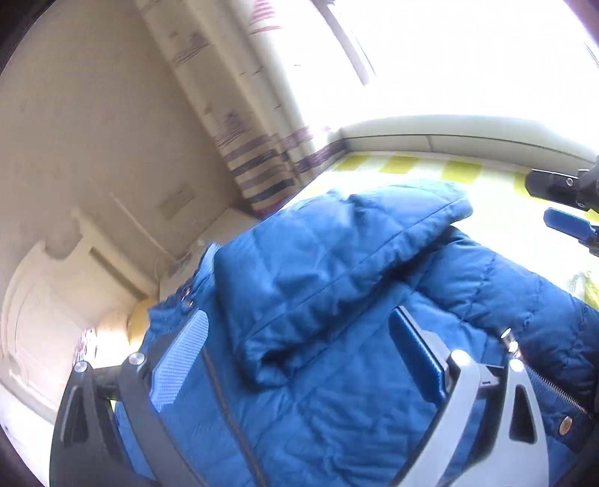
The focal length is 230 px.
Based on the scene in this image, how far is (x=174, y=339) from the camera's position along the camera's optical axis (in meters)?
0.080

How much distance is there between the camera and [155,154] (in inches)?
31.26

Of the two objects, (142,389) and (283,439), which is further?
(283,439)

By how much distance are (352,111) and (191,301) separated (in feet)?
1.602

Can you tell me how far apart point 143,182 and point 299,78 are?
81.5cm

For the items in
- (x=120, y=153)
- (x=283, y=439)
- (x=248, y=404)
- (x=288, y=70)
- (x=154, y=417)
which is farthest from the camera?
(x=120, y=153)

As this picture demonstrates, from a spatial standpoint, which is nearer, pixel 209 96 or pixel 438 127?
pixel 438 127

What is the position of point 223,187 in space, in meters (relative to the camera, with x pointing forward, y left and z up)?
(1.016, 0.351, 0.277)

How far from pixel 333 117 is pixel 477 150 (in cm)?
28.5

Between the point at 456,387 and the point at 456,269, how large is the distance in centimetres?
12.1

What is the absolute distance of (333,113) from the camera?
408 mm

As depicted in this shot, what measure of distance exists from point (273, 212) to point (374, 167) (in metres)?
0.514

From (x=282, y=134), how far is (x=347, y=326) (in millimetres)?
410

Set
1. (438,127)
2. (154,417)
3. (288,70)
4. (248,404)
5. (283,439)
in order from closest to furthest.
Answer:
1. (154,417)
2. (283,439)
3. (248,404)
4. (438,127)
5. (288,70)

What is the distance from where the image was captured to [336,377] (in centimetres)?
14.3

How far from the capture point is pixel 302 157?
463mm

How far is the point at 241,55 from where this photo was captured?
0.326 metres

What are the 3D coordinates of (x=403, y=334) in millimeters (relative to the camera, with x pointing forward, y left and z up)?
(93, -48, -41)

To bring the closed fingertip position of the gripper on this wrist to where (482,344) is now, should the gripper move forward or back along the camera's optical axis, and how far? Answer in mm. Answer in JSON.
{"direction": "back", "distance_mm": 29}

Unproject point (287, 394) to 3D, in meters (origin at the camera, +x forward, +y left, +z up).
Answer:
(0.152, 0.009, -0.114)

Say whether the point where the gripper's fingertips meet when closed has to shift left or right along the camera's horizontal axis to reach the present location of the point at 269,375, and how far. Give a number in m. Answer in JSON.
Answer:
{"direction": "left", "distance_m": 0.022}

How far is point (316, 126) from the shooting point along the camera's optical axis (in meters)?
0.405

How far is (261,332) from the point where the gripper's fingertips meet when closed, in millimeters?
53

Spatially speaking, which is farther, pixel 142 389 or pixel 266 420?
pixel 266 420

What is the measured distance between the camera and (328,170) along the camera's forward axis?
17.51 inches

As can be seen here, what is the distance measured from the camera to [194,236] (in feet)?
3.294

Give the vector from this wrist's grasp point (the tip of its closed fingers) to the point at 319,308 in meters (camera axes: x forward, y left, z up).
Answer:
(0.034, -0.016, -0.011)
